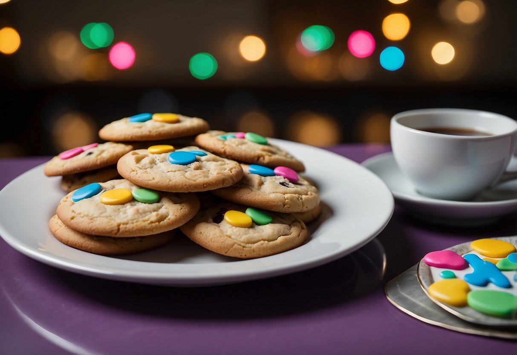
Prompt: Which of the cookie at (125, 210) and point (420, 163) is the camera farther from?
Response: Point (420, 163)

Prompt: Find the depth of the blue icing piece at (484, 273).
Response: 0.424 m

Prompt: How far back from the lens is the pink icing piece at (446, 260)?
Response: 0.440 m

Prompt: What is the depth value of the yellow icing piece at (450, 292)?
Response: 0.408 m

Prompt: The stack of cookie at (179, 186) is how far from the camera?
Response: 0.450 m

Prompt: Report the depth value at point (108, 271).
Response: 0.398 m

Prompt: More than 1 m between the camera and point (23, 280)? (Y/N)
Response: N

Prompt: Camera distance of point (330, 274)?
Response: 0.457 m

